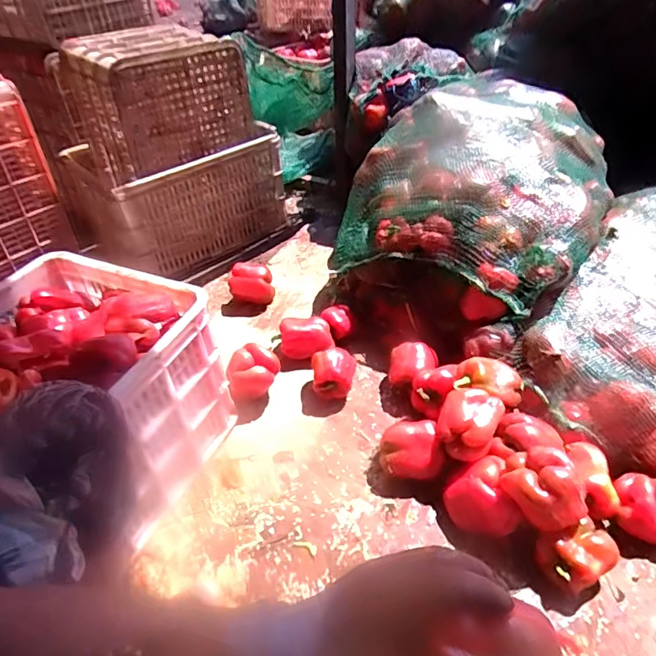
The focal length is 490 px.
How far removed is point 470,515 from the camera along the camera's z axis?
2.382 feet

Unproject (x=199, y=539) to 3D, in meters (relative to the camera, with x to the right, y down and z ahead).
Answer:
(-0.204, 0.334, 0.776)

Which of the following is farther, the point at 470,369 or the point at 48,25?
the point at 48,25

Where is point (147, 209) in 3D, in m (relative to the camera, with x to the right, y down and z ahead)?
(-0.470, -0.308, 1.278)

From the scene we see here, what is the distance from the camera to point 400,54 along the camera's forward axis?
4.582ft

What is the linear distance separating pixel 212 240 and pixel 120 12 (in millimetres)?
733

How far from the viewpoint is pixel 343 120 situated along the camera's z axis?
1502 mm

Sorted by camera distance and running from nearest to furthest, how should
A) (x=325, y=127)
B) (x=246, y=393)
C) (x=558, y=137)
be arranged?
(x=246, y=393)
(x=558, y=137)
(x=325, y=127)

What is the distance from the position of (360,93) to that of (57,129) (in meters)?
0.882

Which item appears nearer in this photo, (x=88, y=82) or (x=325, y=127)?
(x=88, y=82)

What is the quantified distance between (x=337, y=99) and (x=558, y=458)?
1208mm

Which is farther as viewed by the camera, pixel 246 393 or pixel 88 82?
pixel 88 82

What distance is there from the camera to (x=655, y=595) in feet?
2.277

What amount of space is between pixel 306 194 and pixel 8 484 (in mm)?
1450

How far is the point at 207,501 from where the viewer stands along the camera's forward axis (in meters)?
0.817

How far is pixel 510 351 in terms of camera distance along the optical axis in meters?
0.914

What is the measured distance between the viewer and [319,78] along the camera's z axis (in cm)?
148.0

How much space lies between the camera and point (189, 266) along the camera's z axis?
144.4 centimetres

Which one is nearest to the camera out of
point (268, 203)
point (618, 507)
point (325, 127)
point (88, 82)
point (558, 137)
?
point (618, 507)

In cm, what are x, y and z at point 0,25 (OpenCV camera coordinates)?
(-91.7, -84.8, 137.7)

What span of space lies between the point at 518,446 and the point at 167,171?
1.034m

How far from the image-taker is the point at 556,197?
3.139 ft

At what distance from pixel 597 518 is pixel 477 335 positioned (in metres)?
0.352
